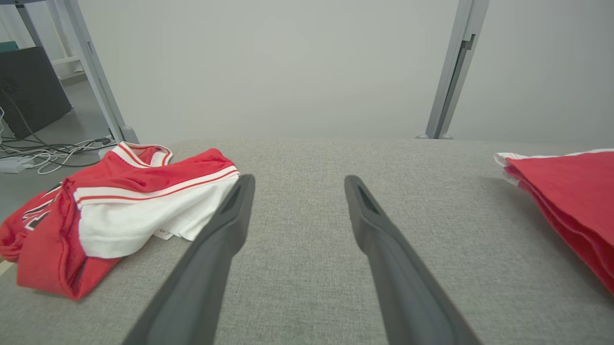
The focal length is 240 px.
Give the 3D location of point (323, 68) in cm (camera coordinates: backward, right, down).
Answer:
(-60.9, 4.2, -25.6)

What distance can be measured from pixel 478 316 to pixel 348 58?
57.6 centimetres

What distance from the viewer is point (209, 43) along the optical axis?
60.9cm

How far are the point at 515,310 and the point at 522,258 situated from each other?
0.051 meters

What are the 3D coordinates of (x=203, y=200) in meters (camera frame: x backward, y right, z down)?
(-0.234, -0.104, 0.034)

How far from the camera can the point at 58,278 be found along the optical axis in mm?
162

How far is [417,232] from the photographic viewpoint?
213 millimetres

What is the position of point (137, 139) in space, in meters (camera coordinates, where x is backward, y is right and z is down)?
(-0.803, -0.589, -0.093)

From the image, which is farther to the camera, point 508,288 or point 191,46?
point 191,46

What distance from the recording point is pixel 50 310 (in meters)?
0.168

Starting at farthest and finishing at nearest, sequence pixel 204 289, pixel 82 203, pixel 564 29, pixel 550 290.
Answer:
pixel 564 29
pixel 82 203
pixel 550 290
pixel 204 289

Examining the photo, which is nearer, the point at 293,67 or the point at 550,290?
the point at 550,290

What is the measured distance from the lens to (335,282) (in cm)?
17.7

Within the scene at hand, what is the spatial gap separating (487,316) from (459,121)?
0.626 m

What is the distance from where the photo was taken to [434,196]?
252 mm

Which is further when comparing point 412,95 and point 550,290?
point 412,95

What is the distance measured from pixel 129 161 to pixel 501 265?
397 millimetres

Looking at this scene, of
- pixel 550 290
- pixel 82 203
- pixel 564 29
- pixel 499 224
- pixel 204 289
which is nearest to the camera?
pixel 204 289

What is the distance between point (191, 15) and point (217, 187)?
55.9 centimetres

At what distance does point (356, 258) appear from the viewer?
0.635 ft

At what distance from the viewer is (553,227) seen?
187 mm

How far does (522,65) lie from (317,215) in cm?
67.9

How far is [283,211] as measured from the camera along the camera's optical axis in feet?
0.796
